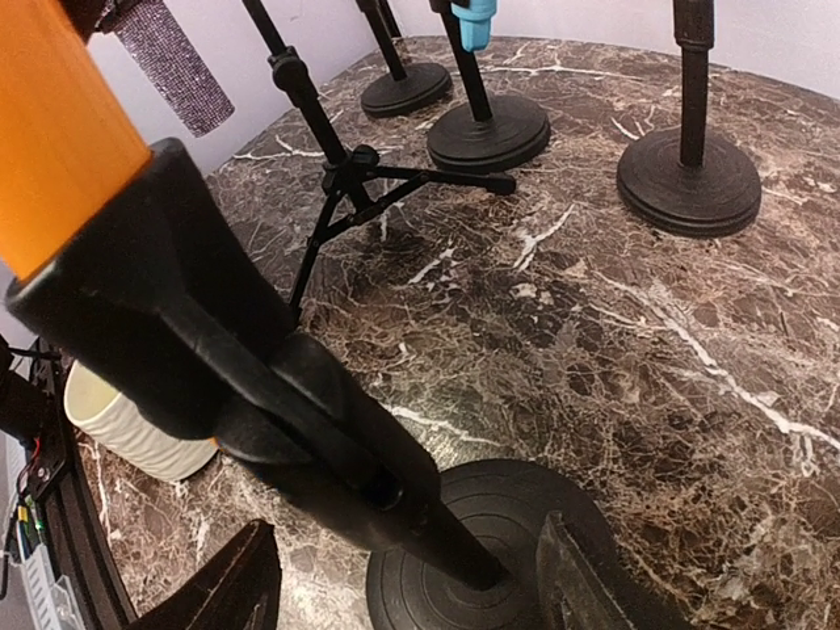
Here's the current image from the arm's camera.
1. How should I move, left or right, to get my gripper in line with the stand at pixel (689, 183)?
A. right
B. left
A
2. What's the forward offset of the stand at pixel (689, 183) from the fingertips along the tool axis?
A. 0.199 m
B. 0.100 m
A
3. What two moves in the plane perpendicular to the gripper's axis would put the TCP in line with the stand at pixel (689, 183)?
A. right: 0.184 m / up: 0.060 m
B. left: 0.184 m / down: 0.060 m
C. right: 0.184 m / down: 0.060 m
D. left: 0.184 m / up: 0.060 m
A
